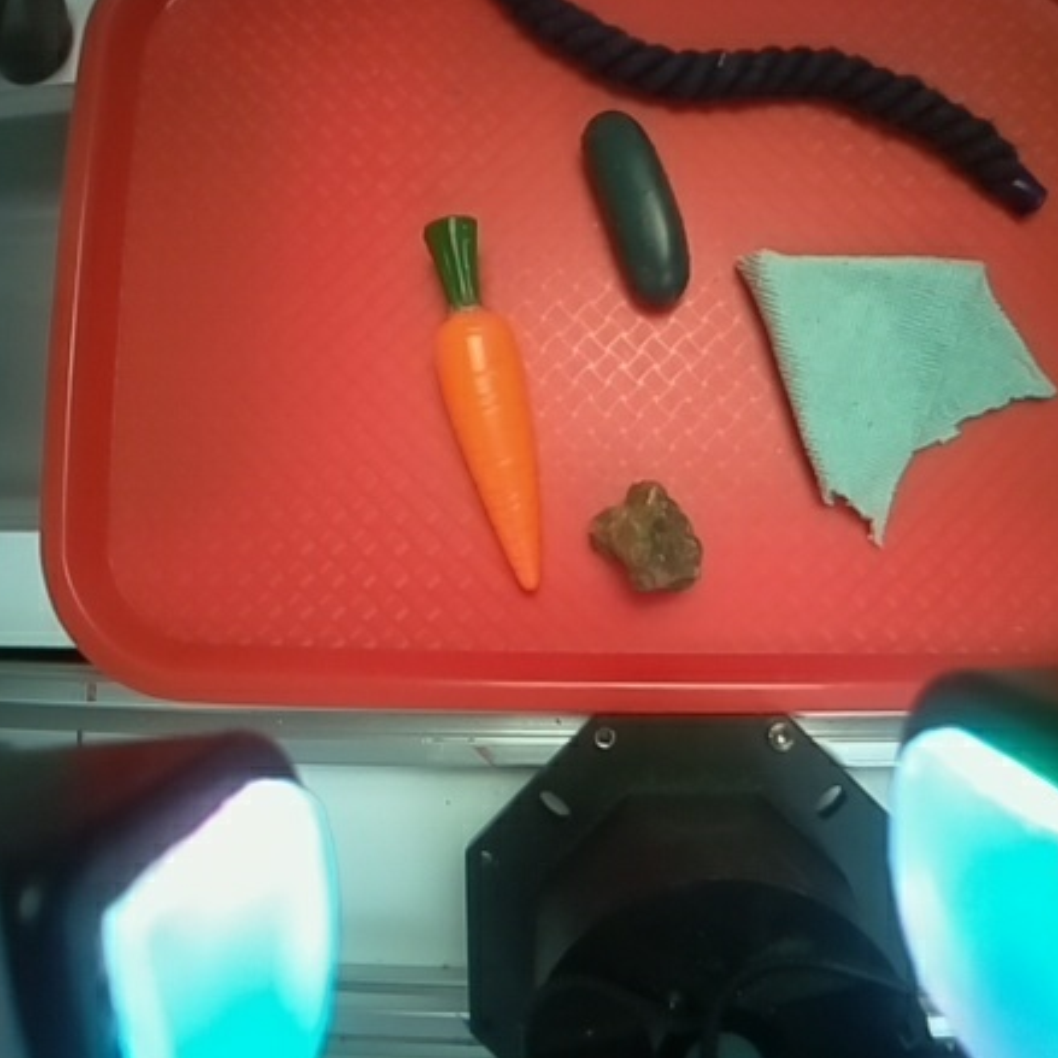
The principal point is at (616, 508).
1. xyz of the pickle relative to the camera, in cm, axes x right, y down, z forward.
0.7, -10.2, 27.0
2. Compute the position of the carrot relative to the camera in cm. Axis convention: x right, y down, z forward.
-4.2, -3.1, 26.4
